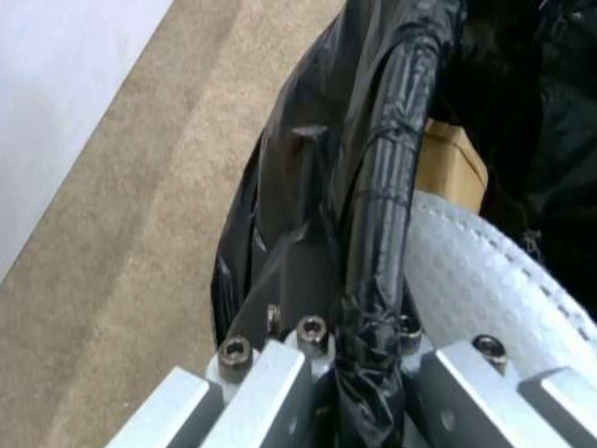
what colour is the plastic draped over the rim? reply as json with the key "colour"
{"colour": "black"}
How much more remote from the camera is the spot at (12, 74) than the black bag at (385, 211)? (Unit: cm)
28.7 centimeters
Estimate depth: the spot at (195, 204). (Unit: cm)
54.8 centimeters
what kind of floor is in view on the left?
it's a speckled brownish floor that looks like carpet.
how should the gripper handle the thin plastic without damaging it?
pinch a loose fold gently and lift slowly so the plastic doesn't snag or tear.
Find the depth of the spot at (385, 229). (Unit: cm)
8.4 centimeters
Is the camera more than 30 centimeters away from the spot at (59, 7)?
yep
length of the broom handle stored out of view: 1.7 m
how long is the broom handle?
1.7 m
